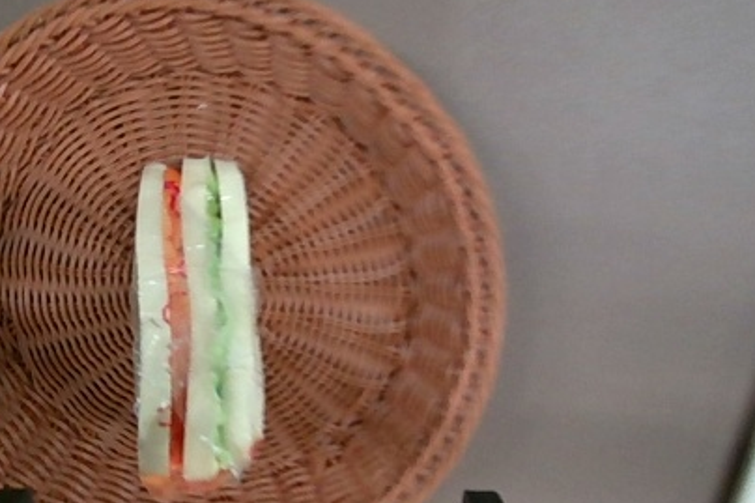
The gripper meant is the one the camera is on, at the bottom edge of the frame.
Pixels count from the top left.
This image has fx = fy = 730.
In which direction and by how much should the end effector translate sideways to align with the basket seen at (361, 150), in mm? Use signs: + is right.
40
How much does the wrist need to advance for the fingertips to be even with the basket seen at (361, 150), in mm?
212
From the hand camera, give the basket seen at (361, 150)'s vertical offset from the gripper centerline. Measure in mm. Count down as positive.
-77
